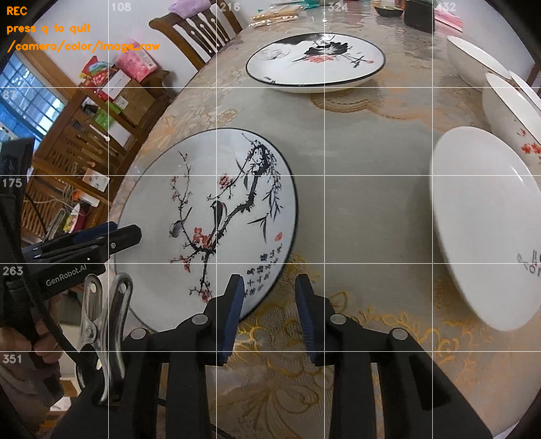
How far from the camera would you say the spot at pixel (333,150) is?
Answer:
16.9 cm
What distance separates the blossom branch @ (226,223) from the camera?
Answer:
16.1 cm
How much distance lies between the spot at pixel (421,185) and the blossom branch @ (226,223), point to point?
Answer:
16.3 cm
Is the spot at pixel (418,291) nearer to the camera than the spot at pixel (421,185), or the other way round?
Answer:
The spot at pixel (418,291)
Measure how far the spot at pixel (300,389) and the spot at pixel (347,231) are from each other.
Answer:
12.0 cm
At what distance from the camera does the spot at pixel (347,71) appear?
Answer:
19.4 cm
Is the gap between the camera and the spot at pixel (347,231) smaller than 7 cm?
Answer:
No
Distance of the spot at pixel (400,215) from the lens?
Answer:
13.4 cm
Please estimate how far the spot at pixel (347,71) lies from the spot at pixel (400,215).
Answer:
19.5 cm
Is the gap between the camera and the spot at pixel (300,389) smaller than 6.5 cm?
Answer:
No
